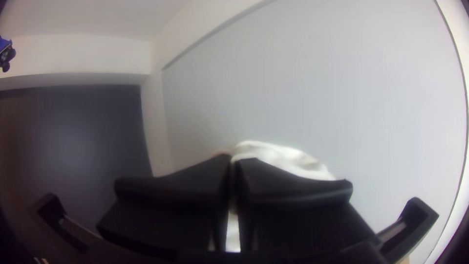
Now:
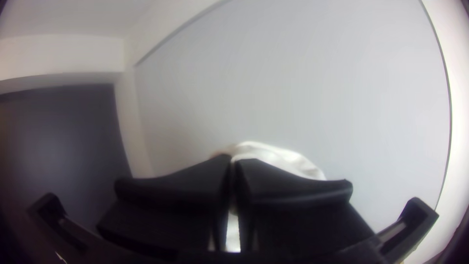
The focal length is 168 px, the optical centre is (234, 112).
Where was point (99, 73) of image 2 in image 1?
[125, 74]
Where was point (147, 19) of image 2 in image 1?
[175, 24]
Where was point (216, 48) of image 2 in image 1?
[245, 56]
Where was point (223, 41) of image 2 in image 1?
[252, 49]
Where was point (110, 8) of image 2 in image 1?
[137, 12]
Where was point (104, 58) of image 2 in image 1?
[131, 60]
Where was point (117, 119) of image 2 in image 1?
[142, 119]
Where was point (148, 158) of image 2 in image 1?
[171, 159]
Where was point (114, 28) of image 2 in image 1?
[141, 31]
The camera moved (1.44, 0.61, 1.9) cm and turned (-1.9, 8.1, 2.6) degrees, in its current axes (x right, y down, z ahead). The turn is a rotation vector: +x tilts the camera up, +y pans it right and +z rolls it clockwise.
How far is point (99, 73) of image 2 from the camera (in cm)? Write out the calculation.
Match in image 1: (125, 74)
Lens distortion: too large to triangulate
Depth ~ 112.9 cm
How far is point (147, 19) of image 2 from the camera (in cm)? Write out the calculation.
Match in image 1: (175, 24)
Lens distortion: too large to triangulate
Depth ~ 106.3 cm
